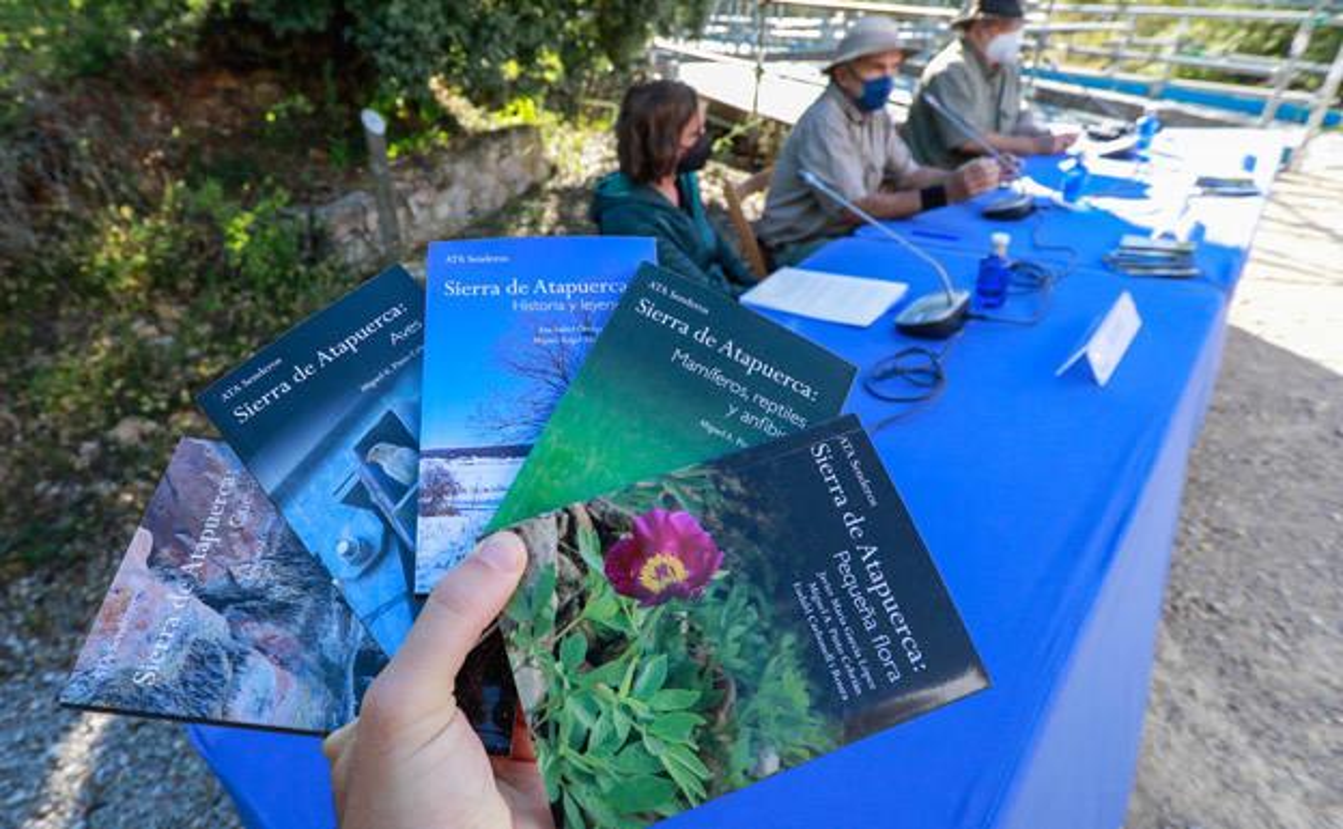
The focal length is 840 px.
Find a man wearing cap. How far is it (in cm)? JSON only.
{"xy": [855, 153], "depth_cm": 220.4}
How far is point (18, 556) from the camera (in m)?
1.615
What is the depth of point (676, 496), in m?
0.633
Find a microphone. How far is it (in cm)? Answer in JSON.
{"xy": [926, 306], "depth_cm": 150.7}
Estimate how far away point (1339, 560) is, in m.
1.790
